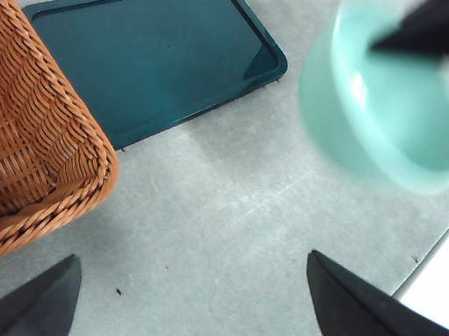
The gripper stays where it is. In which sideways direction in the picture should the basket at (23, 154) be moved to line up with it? right
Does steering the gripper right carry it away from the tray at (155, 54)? yep
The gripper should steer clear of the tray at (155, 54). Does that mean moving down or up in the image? down
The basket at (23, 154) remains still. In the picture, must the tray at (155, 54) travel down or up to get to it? down
